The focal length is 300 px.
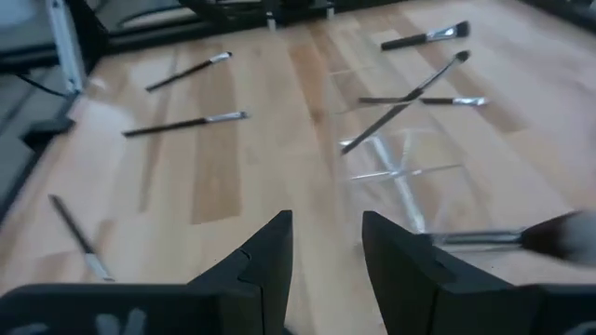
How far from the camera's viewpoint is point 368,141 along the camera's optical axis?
31.2 centimetres

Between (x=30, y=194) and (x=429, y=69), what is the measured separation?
48.5 centimetres

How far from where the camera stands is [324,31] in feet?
1.643

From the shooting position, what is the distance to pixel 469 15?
48.6 cm

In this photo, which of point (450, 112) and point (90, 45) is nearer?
point (450, 112)

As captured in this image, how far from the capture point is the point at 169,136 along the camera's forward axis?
0.355 metres

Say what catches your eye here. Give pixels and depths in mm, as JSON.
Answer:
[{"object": "holder", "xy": [400, 159], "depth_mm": 291}]

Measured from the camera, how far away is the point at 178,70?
0.465 m

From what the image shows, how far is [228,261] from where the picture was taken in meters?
0.068

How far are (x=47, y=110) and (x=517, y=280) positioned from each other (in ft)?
1.882

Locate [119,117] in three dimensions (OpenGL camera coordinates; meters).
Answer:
(-0.235, 0.068, -0.394)

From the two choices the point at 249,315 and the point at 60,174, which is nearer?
the point at 249,315

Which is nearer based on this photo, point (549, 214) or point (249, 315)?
point (249, 315)

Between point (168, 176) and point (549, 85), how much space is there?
43.6cm

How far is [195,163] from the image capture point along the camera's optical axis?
1.047ft

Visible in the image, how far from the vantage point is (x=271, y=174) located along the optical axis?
0.974 ft

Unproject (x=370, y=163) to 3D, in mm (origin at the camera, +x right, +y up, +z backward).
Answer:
(69, 6, -292)

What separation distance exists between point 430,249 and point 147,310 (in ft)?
0.208
